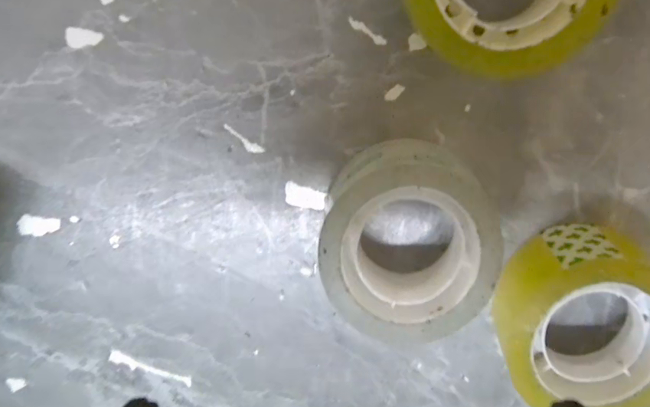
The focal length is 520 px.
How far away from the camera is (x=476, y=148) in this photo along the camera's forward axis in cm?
13.8

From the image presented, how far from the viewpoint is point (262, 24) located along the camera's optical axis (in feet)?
0.420

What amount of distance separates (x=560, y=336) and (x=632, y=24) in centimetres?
8.5

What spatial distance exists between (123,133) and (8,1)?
0.042 meters

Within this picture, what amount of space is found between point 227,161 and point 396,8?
0.059m

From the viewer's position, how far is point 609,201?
14.1 cm

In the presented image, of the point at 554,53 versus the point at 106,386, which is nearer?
the point at 554,53

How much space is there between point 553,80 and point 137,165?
0.373 ft

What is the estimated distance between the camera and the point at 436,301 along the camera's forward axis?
0.137 m

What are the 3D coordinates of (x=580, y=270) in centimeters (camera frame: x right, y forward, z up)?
(6.4, 12.9, -1.5)

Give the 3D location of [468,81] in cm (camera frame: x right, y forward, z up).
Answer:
(3.8, 13.1, 3.0)

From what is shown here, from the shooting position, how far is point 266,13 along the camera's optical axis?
0.417 ft

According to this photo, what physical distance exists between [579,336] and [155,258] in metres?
0.127

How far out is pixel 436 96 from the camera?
5.23 inches

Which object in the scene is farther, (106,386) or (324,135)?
(106,386)

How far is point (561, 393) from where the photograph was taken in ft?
0.476

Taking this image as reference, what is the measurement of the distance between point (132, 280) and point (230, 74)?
0.218 feet

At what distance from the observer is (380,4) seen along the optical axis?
0.408 feet

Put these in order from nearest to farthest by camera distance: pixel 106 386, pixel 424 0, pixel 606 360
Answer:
pixel 424 0
pixel 606 360
pixel 106 386

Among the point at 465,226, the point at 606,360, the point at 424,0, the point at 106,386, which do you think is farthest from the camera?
the point at 106,386

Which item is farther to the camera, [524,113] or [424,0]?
[524,113]

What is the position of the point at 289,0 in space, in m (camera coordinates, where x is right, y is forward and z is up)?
(-0.008, 0.125, 0.048)

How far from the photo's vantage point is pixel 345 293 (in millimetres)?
135
